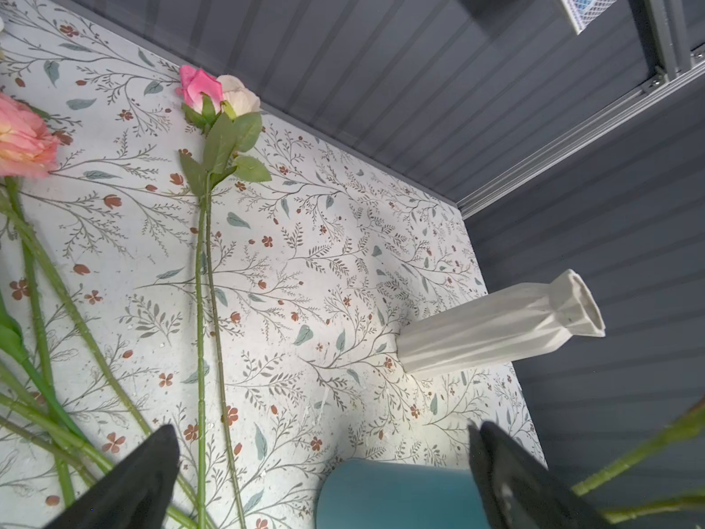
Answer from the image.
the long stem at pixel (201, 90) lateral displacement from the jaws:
Left 14 centimeters.
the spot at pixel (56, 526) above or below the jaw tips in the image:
Below.
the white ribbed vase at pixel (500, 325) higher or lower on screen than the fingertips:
Higher.
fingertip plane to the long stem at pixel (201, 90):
35 centimeters.
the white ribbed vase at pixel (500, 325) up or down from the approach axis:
Down.
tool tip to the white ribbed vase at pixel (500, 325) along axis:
23 centimeters.
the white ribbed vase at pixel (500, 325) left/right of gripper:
Right.
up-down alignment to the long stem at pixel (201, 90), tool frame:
Up 10 centimeters.
